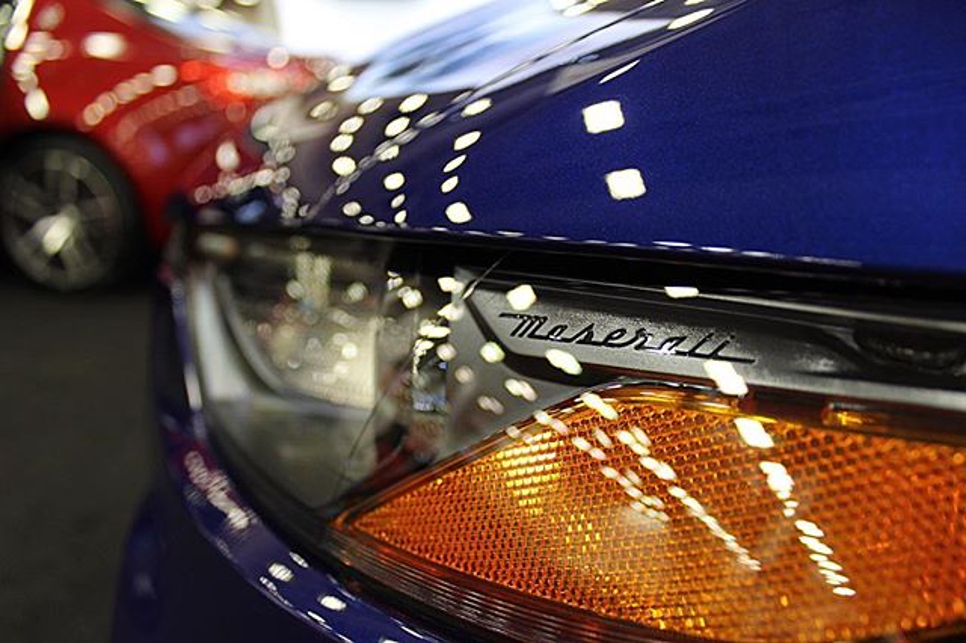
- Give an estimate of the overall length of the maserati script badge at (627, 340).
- approx. 68 millimetres
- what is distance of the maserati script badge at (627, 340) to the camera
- approx. 427 millimetres
